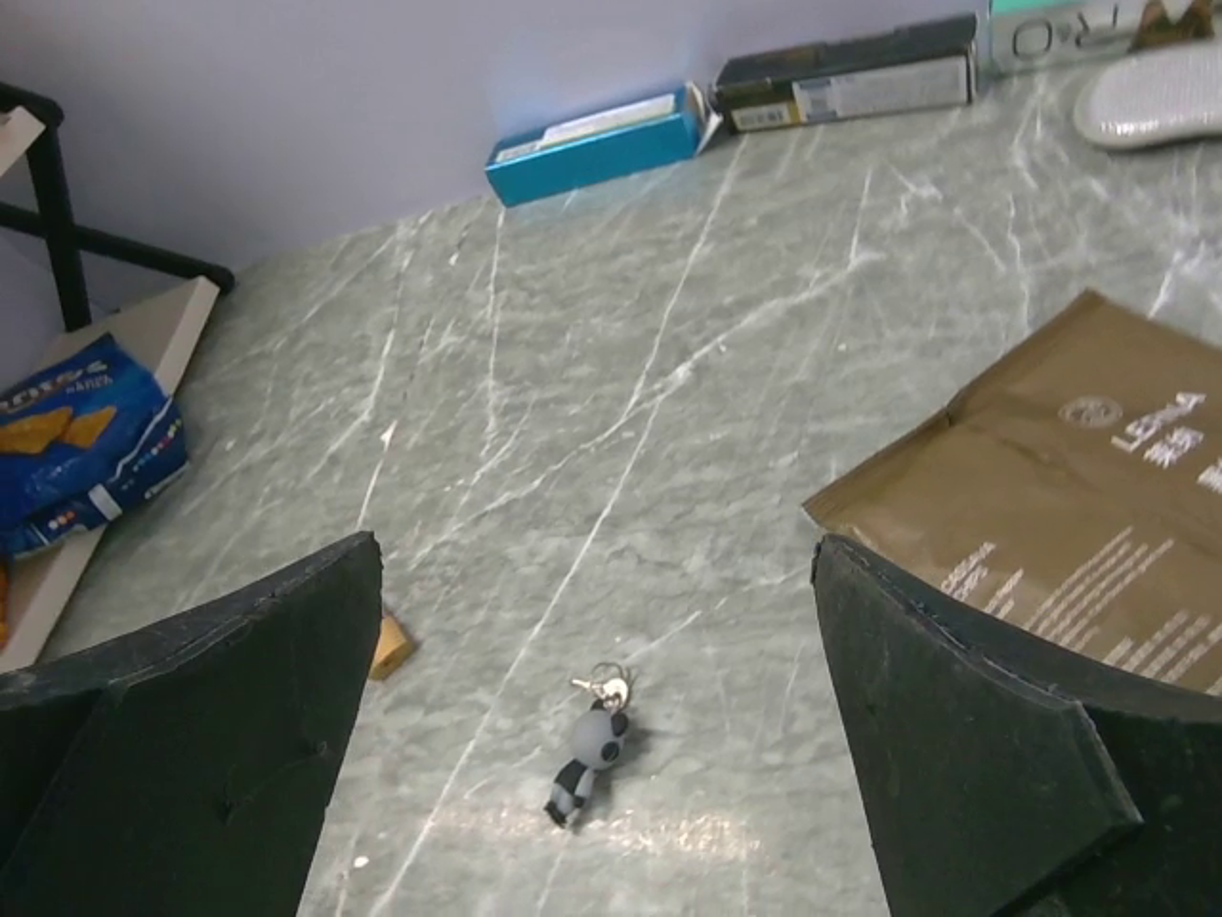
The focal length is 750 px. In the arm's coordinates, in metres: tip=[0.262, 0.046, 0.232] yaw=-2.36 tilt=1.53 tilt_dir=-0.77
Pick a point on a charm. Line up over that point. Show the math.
Charm: at (600, 730)
Going straight down, the gripper lands at: (822, 802)
Gap right in the picture ≈ -0.094 m
Gap up in the picture ≈ 0.034 m
Picture right, in the arm's axes = (cos(yaw), sin(yaw)) = (cos(-2.36), sin(-2.36)) = (-0.710, -0.704)
Picture up, in the arm's axes = (-sin(yaw), cos(yaw)) = (0.704, -0.710)
Move = gap right · picture right + gap up · picture up = -0.094 · (-0.710, -0.704) + 0.034 · (0.704, -0.710) = (0.091, 0.042) m
New position = tip + move = (0.262, 0.046) + (0.091, 0.042) = (0.353, 0.088) m
Distance to move = √(0.091² + 0.042²) = 0.100 m
Lined up already (within 0.02 m)? 0.100 ≥ 0.02, so no
